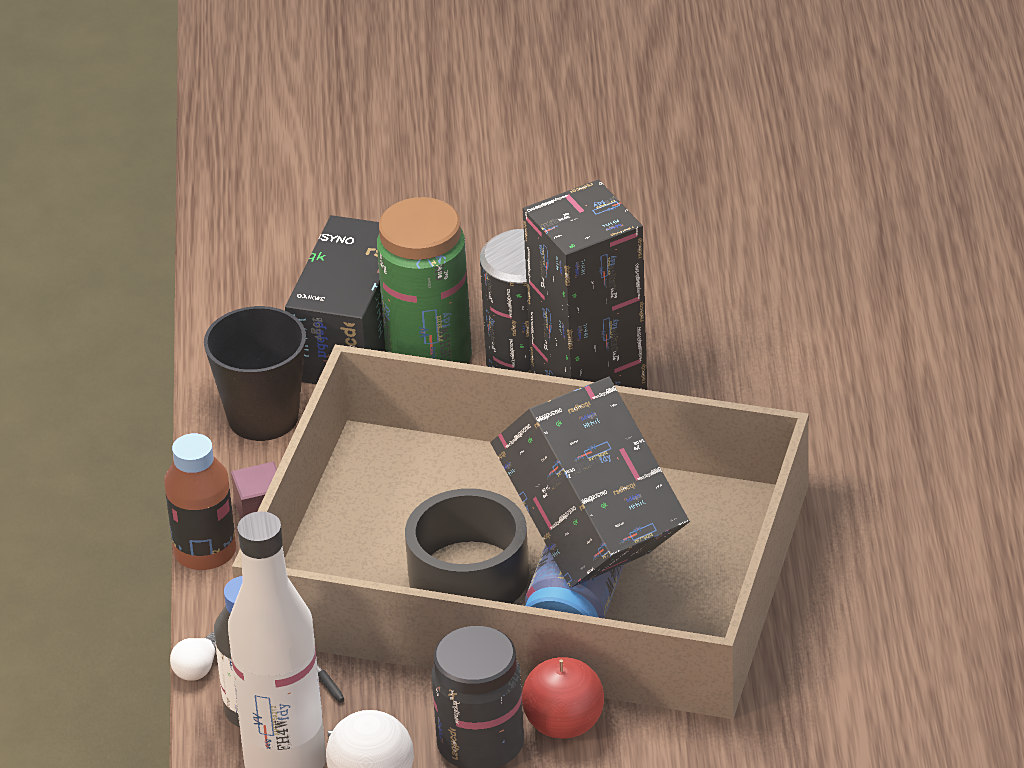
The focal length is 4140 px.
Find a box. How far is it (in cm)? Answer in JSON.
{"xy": [586, 287], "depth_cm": 317.1}
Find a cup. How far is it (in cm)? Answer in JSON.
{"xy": [258, 369], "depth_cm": 322.7}
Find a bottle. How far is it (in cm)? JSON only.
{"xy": [199, 505], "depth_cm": 313.4}
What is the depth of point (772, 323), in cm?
337.1
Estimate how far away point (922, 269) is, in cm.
341.5
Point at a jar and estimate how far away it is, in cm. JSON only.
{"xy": [477, 698], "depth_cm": 295.1}
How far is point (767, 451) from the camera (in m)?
3.199
